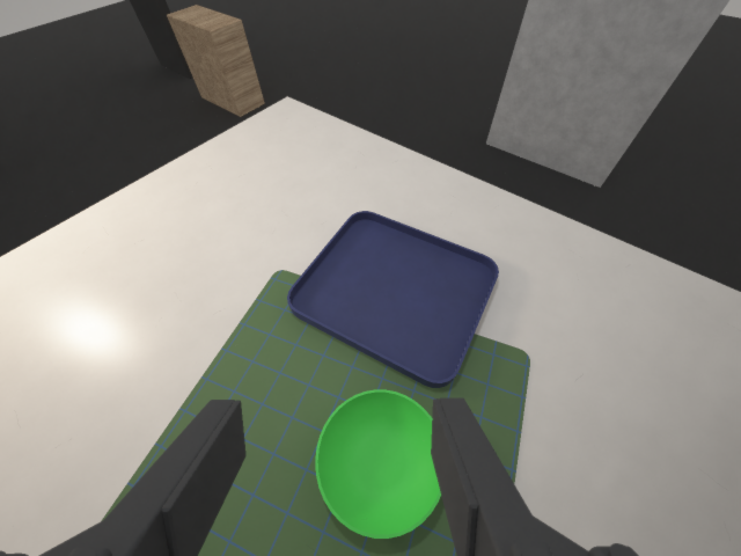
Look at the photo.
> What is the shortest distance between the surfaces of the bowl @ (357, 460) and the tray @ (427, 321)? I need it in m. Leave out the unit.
0.038
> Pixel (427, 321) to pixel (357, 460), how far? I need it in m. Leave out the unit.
0.211
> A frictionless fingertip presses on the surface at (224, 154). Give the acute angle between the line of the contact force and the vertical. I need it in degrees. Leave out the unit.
0
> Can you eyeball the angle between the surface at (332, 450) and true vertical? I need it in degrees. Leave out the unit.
45
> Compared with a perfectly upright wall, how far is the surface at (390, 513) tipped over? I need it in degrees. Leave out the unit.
49
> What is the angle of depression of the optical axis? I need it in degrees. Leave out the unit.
55
